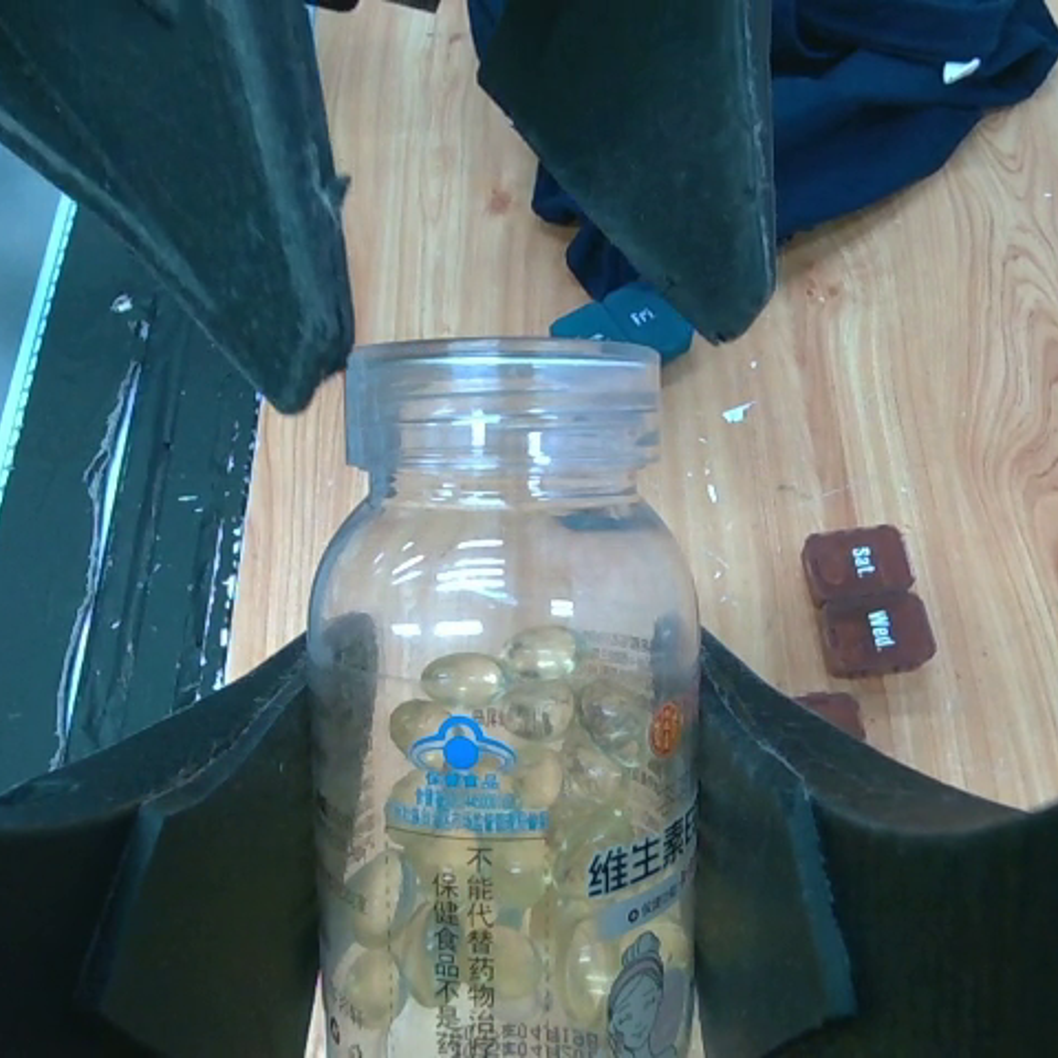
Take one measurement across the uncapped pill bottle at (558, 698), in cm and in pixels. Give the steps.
Physical size ≈ 4.6 cm
Edge pixels: (314, 698), (697, 698)
Size in the image = 697 - 314 = 383 px
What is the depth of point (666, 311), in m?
0.39
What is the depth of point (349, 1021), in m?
0.10
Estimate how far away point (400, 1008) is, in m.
0.10
